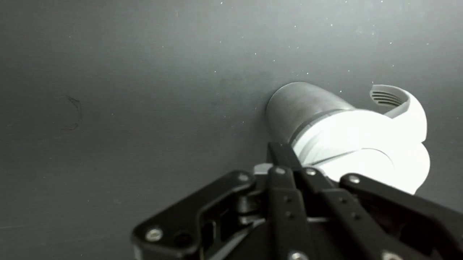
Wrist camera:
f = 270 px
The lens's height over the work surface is 16.1 inches.
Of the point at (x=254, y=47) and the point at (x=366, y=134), the point at (x=366, y=134) is higher.
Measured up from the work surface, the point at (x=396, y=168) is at 9.7 inches.
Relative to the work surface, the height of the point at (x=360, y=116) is 9.5 inches.
